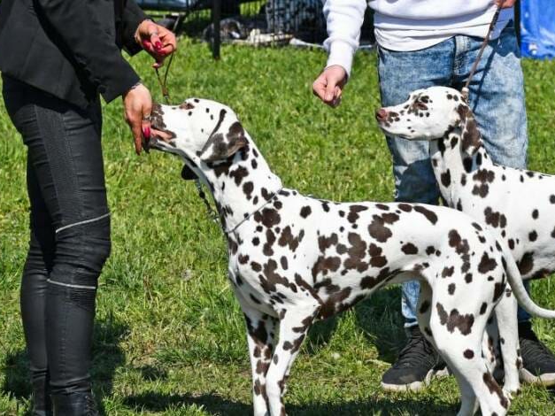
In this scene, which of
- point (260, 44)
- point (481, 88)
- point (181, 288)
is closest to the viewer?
point (481, 88)

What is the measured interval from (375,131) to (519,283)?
516 centimetres

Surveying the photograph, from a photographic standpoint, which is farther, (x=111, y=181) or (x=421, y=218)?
(x=111, y=181)

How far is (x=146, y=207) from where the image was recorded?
7699 mm

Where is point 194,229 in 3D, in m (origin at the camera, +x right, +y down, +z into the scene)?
(-0.58, 0.15, 7.23)

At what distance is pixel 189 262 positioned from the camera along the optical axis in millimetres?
6751

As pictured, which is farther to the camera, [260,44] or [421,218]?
[260,44]

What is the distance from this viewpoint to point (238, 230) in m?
4.27

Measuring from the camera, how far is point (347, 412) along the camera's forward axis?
486 centimetres

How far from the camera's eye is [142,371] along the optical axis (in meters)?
5.46

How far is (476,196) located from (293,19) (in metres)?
9.81

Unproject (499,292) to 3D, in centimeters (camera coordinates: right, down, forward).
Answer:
(92, 35, 431)

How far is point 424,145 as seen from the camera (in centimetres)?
518

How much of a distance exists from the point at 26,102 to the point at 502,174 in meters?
2.23

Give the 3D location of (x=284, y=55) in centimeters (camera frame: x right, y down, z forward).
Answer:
(9, -189, 1289)

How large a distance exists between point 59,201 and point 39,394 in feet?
3.37

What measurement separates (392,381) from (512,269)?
1048 millimetres

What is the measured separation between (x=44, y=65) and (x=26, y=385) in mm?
1954

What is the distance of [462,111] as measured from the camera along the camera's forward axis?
15.9 ft

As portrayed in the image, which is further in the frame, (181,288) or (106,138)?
(106,138)

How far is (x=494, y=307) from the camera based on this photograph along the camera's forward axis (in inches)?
172

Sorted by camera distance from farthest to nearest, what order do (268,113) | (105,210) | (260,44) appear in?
(260,44)
(268,113)
(105,210)

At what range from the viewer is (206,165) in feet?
13.9
